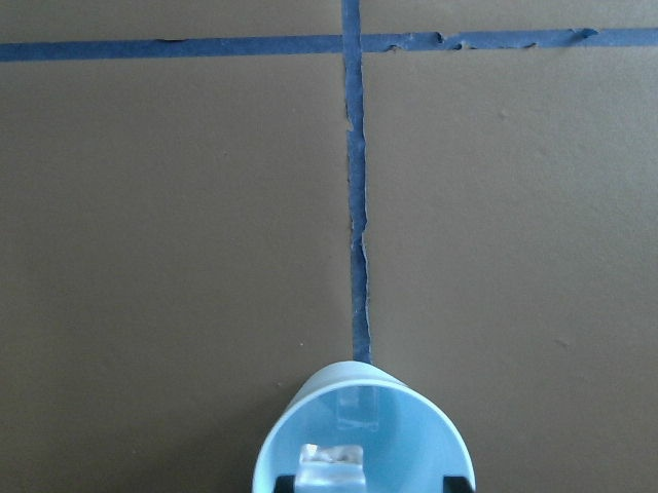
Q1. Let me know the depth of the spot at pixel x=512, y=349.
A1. It's about 251mm away.

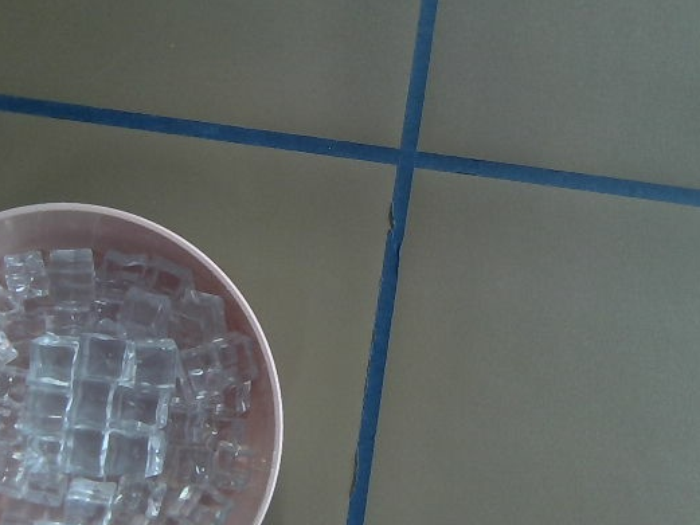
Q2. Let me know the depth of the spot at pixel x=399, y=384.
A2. It's about 375mm away.

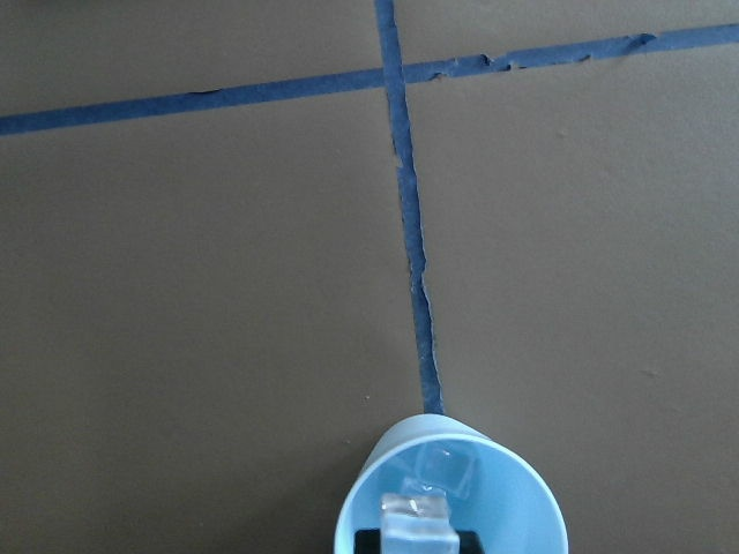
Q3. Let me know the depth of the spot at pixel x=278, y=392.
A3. It's about 264mm away.

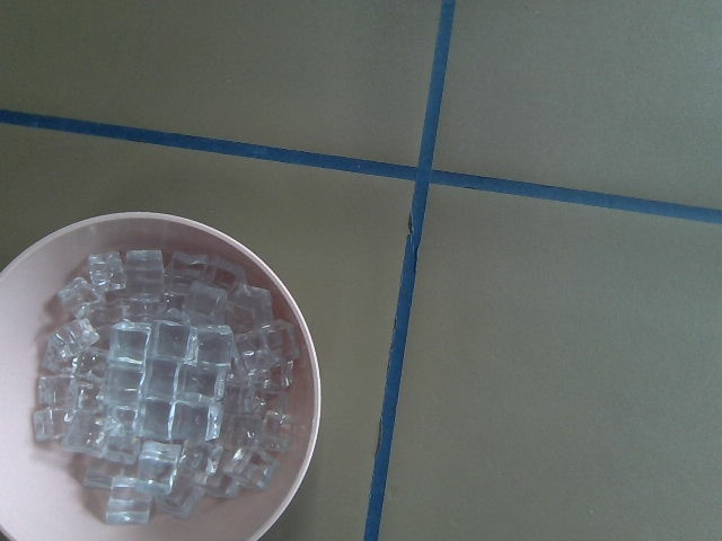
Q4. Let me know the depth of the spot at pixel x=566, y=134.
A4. It's about 384mm away.

